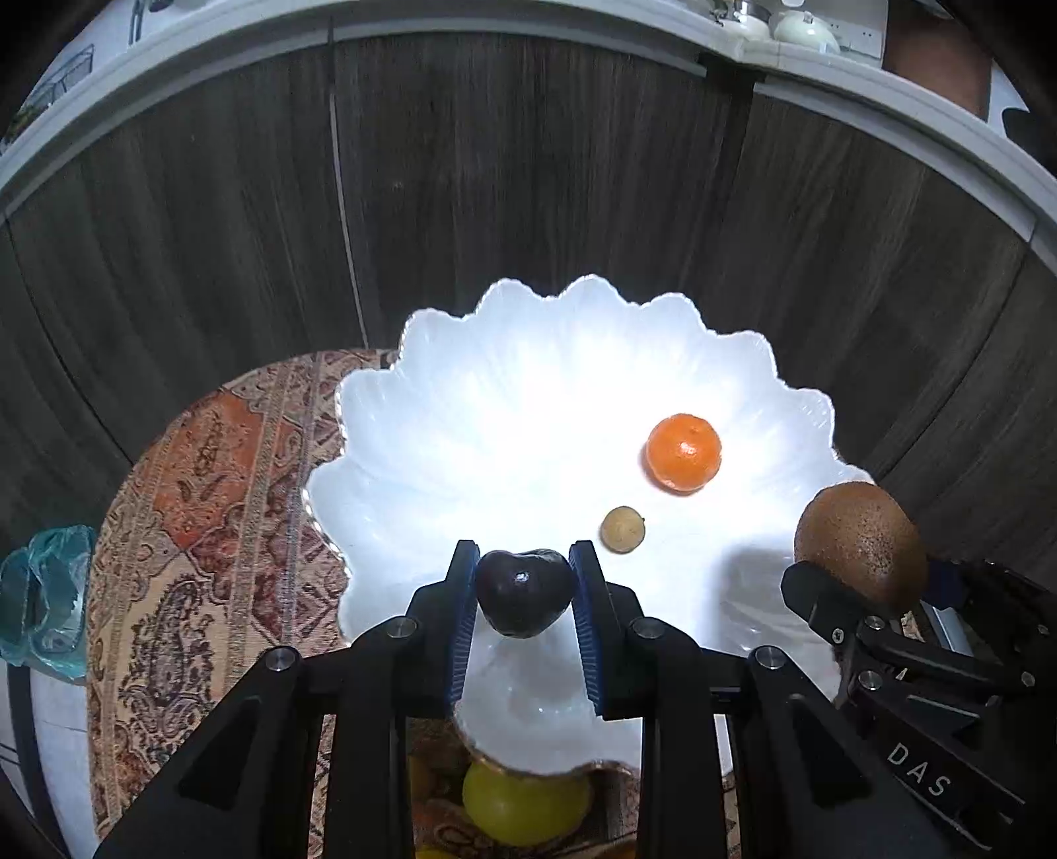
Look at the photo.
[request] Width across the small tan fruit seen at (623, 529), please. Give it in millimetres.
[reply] Probably around 24 millimetres.
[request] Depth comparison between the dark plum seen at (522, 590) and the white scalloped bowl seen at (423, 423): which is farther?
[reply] The white scalloped bowl.
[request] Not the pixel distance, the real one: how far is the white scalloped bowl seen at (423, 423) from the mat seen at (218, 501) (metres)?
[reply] Close to 0.15 metres.
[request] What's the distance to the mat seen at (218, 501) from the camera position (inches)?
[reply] 8 inches, roughly.
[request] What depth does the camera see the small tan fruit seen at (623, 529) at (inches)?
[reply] Roughly 8 inches from the viewpoint.
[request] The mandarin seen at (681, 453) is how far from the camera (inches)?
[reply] It's roughly 8 inches from the lens.
